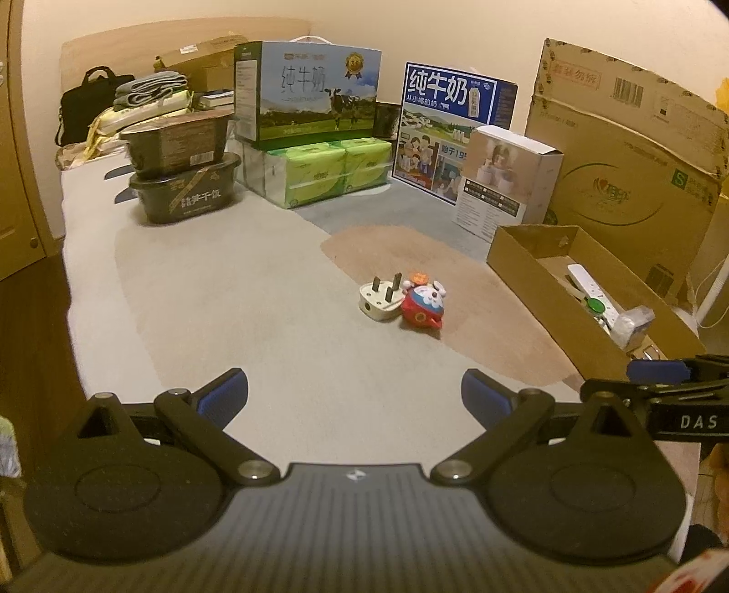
Depth of the spot at <375, 427> from the viewer? Roughly is fine. Answer: 27 cm
Which is nearer to us in this shot, the spot at <267, 365> or the spot at <67, 231>? Answer: The spot at <267, 365>
How far into the scene is the spot at <582, 43>, counting from the camera? Roughly is fine. Answer: 71 cm
The spot at <377, 233> further away than the spot at <104, 349>? Answer: Yes
what depth is the spot at <232, 54> at
Roughly is fine. Answer: 111 cm
